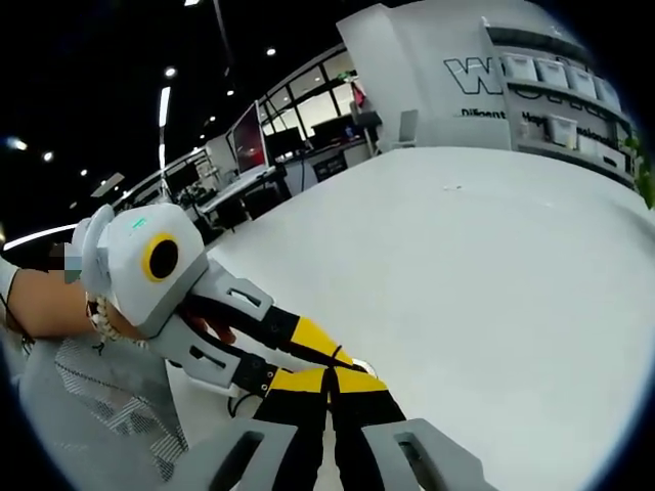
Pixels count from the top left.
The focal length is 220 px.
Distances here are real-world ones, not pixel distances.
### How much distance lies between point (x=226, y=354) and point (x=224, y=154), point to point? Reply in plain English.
Close to 561.2 cm.

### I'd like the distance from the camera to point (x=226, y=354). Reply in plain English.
Estimated at 11.1 cm.

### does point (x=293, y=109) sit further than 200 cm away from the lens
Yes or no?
Yes

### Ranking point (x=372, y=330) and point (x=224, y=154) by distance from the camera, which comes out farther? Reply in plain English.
I'd go with point (x=224, y=154).

